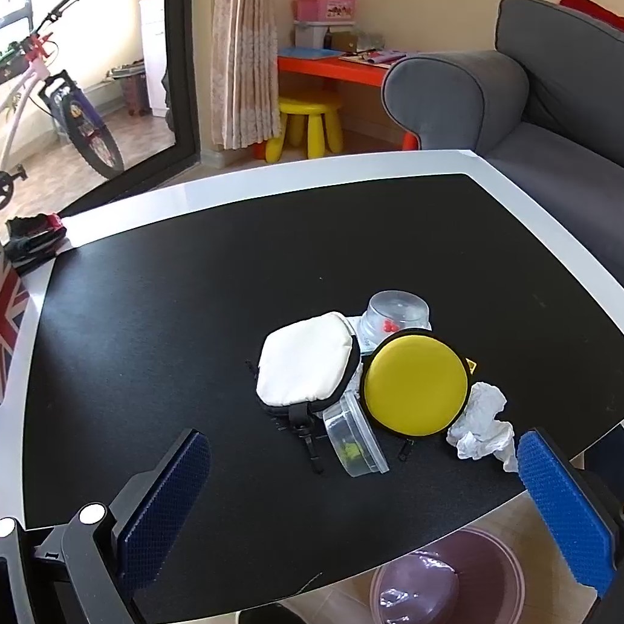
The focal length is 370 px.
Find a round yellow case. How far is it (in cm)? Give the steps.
Pixel: (415, 383)
Edge pixels: (372, 353), (457, 418)
Apparent size = √((457 − 372)² + (418 − 353)²) = 107 px
Real size ≈ 7.6 cm
Depth = focal length × real size / apparent size = 370 × 7.6 / 107 = 26.3 cm
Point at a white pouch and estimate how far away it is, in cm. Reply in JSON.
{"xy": [306, 360], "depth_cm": 26.4}
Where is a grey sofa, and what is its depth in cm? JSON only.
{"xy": [603, 121], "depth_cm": 80.3}
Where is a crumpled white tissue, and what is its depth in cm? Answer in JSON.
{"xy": [482, 422], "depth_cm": 25.3}
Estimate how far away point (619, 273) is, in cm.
59.5
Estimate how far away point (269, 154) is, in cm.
139.0
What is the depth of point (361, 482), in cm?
24.8
